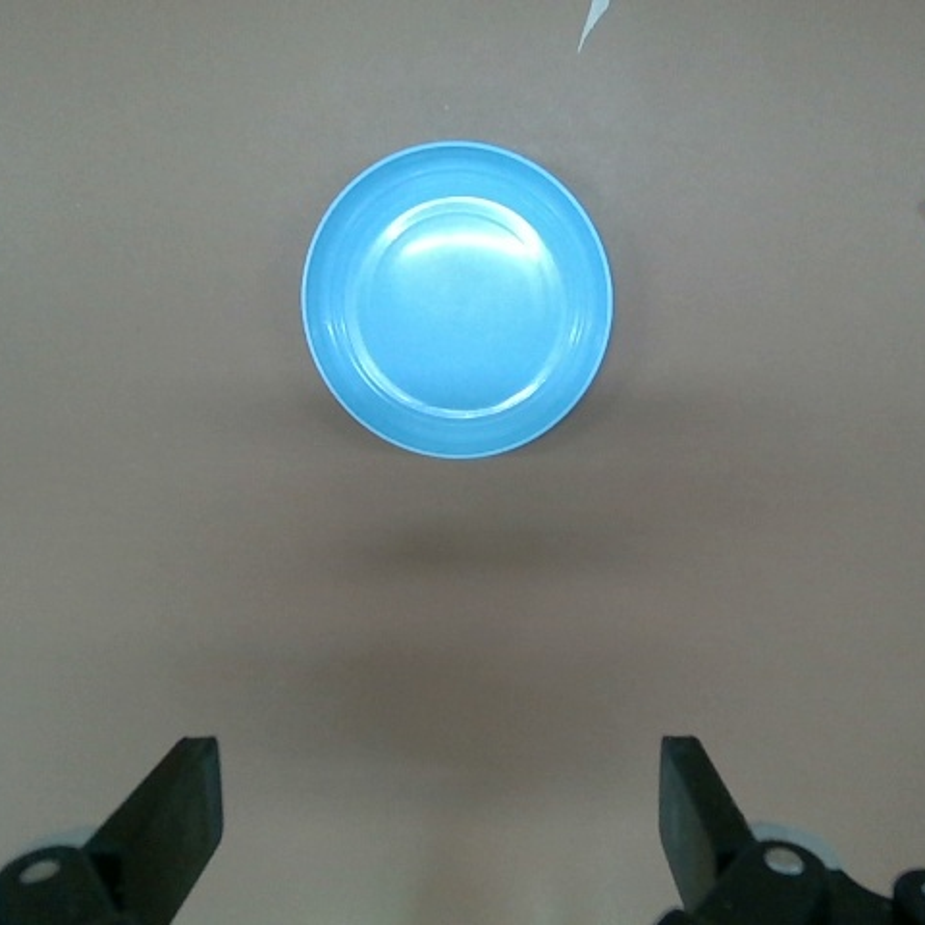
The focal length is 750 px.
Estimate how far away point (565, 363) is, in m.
0.495
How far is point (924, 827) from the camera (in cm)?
59.6
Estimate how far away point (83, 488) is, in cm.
53.2
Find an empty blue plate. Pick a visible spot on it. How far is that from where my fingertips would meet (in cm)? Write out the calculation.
Where the fingertips would meet: at (443, 753), depth ≈ 16.4 cm
Empty blue plate: at (455, 301), depth ≈ 49.2 cm
Ahead = object depth − fingertip depth = 49.2 − 16.4 = 32.8 cm
Right of the fingertips ≈ -1.2 cm
Down from the fingertips ≈ -17.4 cm
Distance = √(ahead² + right² + down²) = √(32.8² + (-1.2)² + (-17.4)²) = 37.1 cm
